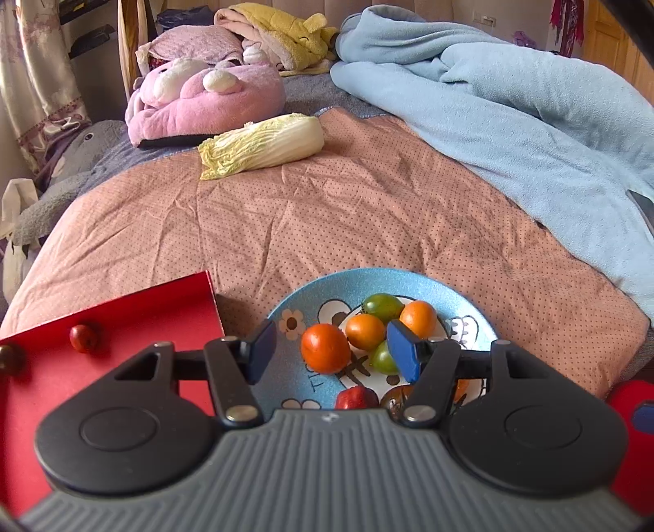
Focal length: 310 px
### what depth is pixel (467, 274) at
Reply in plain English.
Pixel (467, 274) appears at a camera distance of 29.2 centimetres.

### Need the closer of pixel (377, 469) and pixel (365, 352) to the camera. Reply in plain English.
Depth-wise, of pixel (377, 469) and pixel (365, 352), the nearer is pixel (377, 469).

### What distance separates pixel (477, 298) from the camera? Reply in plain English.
Pixel (477, 298) is at a depth of 27.2 centimetres.

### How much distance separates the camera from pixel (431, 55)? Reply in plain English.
In this image, the depth of pixel (431, 55) is roughly 63.1 centimetres.

